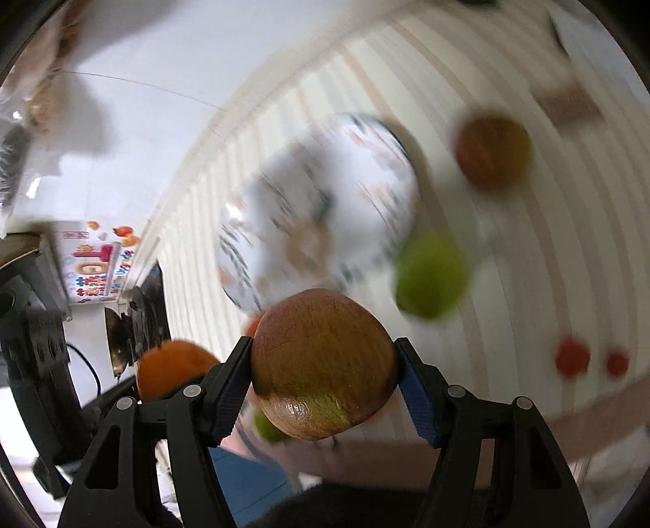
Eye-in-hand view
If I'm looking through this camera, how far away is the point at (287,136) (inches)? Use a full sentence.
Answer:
The estimated depth of the point at (287,136) from the camera is 11.3 inches.
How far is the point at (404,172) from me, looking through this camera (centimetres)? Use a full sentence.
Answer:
The estimated depth of the point at (404,172) from the camera is 18.8 centimetres.
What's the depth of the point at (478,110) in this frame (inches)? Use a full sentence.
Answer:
From where the picture was taken, the point at (478,110) is about 6.0 inches away.
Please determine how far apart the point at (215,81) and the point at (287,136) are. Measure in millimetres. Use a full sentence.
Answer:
A string stretched from the point at (215,81) to the point at (287,136) would measure 141 millimetres.
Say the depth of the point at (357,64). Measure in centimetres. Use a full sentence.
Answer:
Looking through the camera, the point at (357,64) is about 22.1 centimetres away.
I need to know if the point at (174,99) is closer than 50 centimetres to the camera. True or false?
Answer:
true
